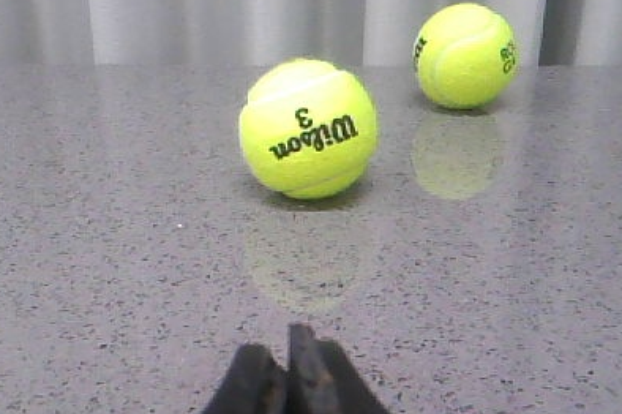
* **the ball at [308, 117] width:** 6.6 centimeters
